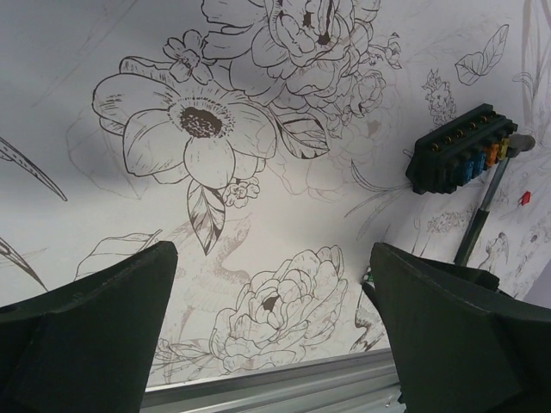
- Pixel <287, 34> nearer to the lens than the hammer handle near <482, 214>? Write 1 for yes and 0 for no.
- 1
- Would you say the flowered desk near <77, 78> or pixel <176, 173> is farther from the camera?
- pixel <176, 173>
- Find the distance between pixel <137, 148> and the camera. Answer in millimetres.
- 164 mm
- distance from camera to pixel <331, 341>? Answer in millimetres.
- 344 mm
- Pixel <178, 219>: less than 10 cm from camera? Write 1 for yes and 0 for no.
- 0
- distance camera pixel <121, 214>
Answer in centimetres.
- 17.4 cm
